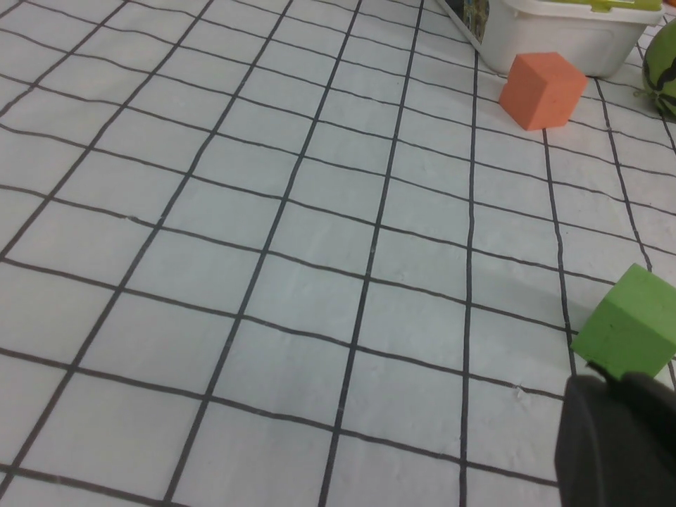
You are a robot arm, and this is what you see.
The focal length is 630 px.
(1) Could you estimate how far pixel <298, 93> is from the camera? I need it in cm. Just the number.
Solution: 39.4
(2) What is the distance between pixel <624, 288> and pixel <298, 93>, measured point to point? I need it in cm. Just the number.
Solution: 22.4
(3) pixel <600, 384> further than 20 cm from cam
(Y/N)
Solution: N
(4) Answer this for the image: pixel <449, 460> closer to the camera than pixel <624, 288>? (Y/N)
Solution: Y
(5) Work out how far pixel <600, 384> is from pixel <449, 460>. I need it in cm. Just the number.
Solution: 13.1
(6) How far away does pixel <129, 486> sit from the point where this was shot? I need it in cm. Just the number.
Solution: 19.8
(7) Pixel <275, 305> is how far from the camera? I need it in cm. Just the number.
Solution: 26.4
